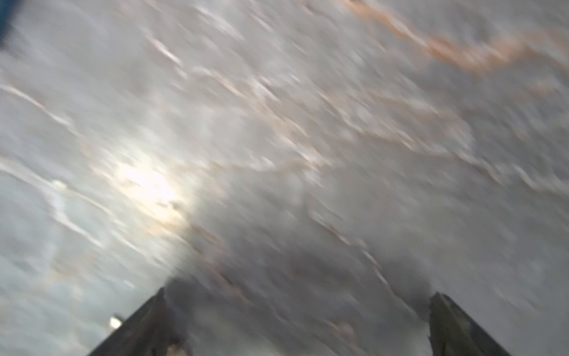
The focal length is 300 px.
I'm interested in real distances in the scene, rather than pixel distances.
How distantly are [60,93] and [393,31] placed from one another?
0.342 feet

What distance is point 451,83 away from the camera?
88mm

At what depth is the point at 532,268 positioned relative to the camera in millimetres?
98

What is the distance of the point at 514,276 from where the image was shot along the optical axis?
9.9cm

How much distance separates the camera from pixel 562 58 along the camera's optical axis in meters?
0.086

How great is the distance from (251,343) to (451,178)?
0.270ft

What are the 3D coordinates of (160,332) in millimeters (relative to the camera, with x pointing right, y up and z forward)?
(-36, -42, 96)

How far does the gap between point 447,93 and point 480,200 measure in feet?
0.111

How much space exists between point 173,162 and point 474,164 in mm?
95

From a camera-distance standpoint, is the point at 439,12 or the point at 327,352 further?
the point at 327,352

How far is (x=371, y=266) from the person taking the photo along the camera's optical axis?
10.0 centimetres

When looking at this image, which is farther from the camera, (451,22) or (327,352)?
(327,352)

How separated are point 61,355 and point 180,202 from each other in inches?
2.47

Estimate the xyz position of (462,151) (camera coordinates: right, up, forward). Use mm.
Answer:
(57, 8, 92)

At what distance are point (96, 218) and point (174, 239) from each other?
0.026 m

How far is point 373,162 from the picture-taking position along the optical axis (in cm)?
9.4

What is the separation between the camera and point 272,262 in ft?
0.331

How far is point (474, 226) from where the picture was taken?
0.096 meters

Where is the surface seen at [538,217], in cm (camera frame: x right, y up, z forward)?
(8.3, -1.2, 9.5)

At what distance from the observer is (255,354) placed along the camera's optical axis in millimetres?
107
